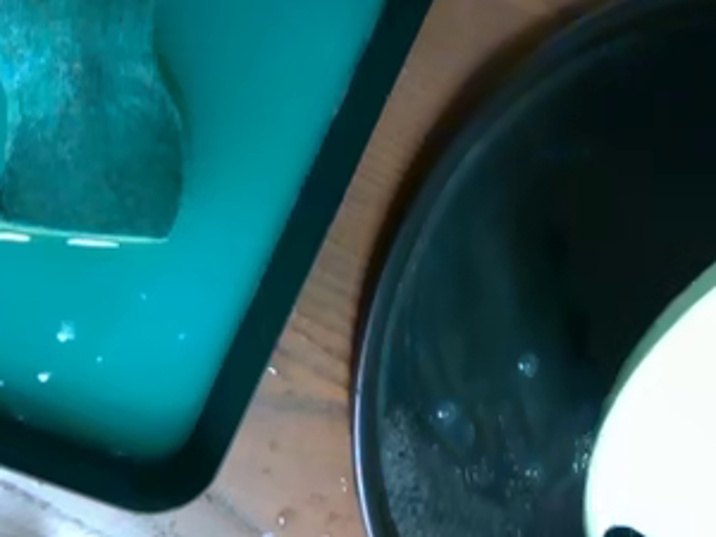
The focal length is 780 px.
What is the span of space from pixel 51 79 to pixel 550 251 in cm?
21.3

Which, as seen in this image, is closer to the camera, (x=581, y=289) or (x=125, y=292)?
(x=125, y=292)

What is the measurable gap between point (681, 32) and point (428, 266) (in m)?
0.147

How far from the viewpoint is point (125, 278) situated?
28.9 cm

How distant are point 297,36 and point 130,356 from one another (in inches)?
5.46

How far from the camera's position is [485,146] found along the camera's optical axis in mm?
322

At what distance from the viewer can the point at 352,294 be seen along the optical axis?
1.059 feet

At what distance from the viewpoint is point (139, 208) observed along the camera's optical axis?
263mm

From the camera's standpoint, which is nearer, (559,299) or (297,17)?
(297,17)

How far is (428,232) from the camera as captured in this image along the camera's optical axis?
1.046 feet

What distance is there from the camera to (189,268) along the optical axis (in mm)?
296

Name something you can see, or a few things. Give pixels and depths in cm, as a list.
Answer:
- sponge (77, 65): 25.2 cm

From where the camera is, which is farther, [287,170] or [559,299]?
[559,299]

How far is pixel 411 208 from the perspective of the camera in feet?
1.041

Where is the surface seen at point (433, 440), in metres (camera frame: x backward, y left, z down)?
(-0.338, -0.032, 0.074)

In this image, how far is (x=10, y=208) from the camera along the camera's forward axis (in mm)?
247

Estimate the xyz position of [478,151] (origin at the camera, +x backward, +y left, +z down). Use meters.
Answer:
(-0.320, -0.047, -0.047)
